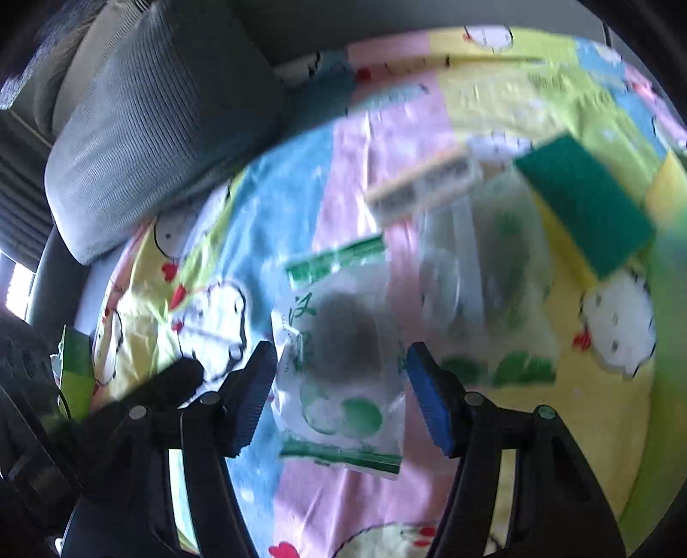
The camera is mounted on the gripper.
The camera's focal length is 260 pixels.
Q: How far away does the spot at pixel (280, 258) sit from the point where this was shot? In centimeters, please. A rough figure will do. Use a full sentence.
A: The depth of the spot at pixel (280, 258) is 21 centimeters.
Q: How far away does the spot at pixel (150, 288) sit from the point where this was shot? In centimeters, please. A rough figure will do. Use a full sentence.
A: The depth of the spot at pixel (150, 288) is 28 centimeters.
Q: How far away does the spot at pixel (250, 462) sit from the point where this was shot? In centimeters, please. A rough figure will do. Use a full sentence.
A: The depth of the spot at pixel (250, 462) is 15 centimeters.
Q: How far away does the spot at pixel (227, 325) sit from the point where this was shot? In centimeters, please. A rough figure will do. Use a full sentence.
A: The depth of the spot at pixel (227, 325) is 20 centimeters.
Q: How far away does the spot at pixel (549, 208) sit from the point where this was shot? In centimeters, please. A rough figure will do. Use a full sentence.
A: The depth of the spot at pixel (549, 208) is 11 centimeters.
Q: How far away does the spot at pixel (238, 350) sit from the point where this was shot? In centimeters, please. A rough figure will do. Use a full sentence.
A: The depth of the spot at pixel (238, 350) is 19 centimeters.
